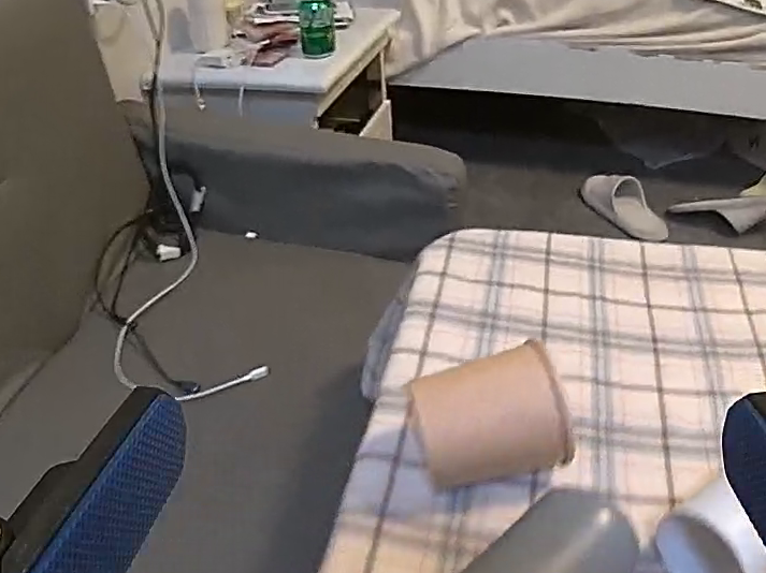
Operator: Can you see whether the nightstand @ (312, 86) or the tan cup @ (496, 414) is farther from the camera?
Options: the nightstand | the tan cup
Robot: the nightstand
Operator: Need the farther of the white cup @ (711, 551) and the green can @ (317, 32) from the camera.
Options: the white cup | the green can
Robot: the green can
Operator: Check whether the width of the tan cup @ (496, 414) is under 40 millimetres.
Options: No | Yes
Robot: No
